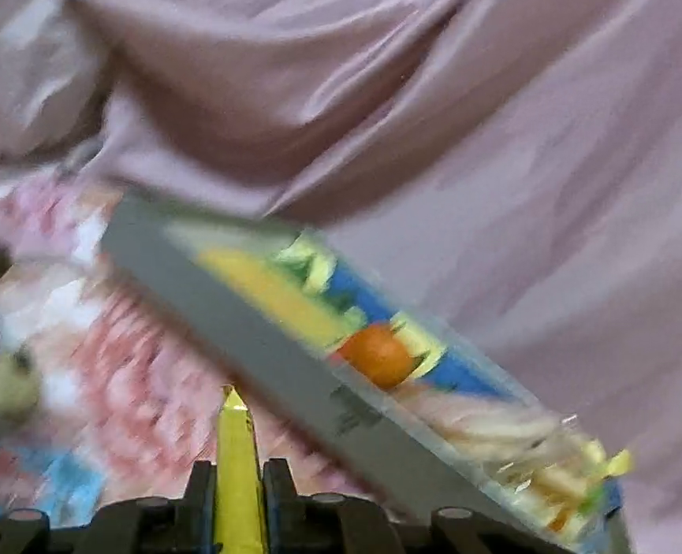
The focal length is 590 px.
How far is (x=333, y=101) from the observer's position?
1.719ft

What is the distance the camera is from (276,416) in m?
0.298

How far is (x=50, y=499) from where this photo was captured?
207 millimetres

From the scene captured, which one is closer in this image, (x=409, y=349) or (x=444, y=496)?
(x=444, y=496)

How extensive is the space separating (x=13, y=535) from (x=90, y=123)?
0.511 m

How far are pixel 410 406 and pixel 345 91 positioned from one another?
1.131ft

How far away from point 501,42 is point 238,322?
408 mm

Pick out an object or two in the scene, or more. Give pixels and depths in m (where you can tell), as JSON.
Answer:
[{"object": "yellow snack packet", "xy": [242, 525]}, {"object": "grey tray", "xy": [230, 336], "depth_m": 0.286}]

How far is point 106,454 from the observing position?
268 mm

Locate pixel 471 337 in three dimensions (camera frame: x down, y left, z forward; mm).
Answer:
(59, -133, 581)

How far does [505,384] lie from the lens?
1.570ft

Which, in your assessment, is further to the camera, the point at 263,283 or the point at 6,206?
the point at 263,283

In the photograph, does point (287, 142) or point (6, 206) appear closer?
point (6, 206)

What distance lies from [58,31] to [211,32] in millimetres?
127

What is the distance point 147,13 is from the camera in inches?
16.76

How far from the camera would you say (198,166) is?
546mm

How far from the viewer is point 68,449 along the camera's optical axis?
25.7 centimetres

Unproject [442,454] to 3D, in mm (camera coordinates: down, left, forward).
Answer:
(76, -46, 245)
